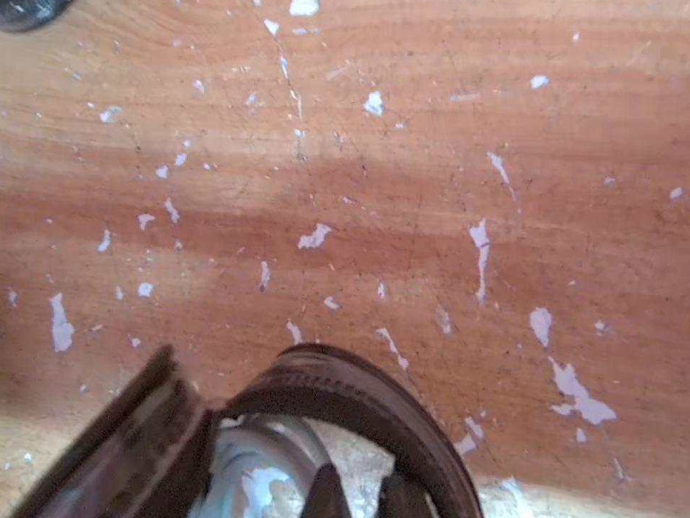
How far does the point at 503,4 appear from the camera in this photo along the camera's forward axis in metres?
0.141

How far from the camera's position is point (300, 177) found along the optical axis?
0.520ft

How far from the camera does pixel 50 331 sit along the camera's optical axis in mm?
186

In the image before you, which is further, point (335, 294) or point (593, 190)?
point (335, 294)

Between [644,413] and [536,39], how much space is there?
10.3 cm

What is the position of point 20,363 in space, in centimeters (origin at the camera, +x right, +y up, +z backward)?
(-12.1, -3.5, -18.9)

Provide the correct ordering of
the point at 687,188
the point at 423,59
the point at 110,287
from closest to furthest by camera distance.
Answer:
the point at 687,188 < the point at 423,59 < the point at 110,287

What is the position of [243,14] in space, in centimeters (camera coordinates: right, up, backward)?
(-3.6, 8.2, -16.7)

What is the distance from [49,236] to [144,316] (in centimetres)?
5.1

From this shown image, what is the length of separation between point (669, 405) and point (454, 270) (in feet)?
0.213

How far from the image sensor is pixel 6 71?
0.646 feet

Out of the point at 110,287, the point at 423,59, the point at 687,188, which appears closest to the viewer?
the point at 687,188

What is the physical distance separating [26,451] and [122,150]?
0.108m

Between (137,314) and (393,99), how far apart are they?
0.113 meters

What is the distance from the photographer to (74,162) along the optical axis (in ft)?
0.608

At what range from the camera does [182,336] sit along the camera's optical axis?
0.170 metres

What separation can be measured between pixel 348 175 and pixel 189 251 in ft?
0.202

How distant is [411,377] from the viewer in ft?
0.481

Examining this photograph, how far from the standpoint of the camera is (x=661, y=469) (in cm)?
12.8

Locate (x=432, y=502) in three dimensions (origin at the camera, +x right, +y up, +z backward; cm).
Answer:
(1.9, -4.7, -10.4)

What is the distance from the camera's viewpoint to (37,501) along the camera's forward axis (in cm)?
7.4
